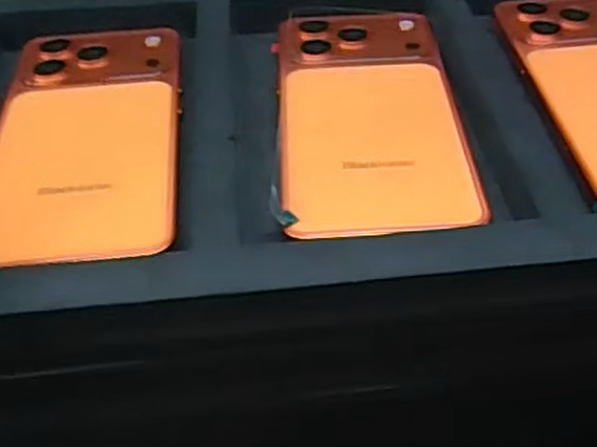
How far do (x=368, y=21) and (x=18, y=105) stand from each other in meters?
0.17

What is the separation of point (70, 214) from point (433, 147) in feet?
0.46

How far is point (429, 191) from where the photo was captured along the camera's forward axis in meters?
0.27

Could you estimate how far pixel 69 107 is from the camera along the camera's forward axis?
321mm

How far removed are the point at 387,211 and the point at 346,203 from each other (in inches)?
0.61

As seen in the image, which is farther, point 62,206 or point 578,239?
point 62,206

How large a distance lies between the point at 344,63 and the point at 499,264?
5.76 inches

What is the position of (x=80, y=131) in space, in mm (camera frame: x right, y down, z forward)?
(-90, -38, 308)

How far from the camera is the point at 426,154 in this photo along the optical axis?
28.6 cm

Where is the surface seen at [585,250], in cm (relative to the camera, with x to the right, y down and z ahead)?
(9.2, 0.9, 22.8)

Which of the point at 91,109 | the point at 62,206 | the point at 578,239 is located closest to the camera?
the point at 578,239

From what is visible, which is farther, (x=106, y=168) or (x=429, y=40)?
(x=429, y=40)

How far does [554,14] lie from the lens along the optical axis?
358 mm

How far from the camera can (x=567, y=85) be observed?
0.32 meters

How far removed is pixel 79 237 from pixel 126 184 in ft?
0.12

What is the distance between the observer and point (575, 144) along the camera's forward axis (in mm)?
285

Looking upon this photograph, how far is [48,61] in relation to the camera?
34.9 cm

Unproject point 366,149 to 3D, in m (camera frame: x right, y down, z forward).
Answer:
(0.028, -0.030, 0.292)

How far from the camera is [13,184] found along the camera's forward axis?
11.10 inches

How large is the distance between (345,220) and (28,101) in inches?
6.22

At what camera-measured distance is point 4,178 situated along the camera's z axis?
0.935 ft

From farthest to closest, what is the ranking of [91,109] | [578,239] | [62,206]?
[91,109]
[62,206]
[578,239]
